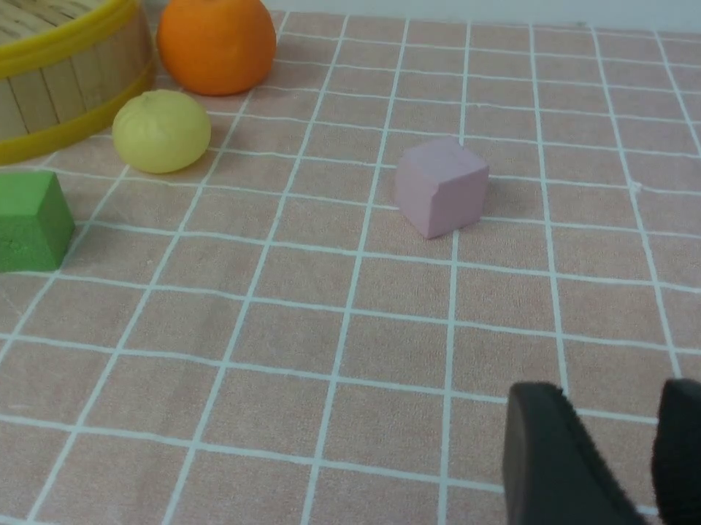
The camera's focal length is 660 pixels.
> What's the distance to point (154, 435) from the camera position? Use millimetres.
Around 266 mm.
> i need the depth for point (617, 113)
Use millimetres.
Looks like 453 mm.
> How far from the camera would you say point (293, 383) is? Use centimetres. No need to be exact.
Around 29 cm.
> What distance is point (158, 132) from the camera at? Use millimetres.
About 371 mm from the camera.
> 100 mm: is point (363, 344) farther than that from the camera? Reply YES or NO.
YES
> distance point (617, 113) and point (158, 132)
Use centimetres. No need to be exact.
That's roughly 30 cm.
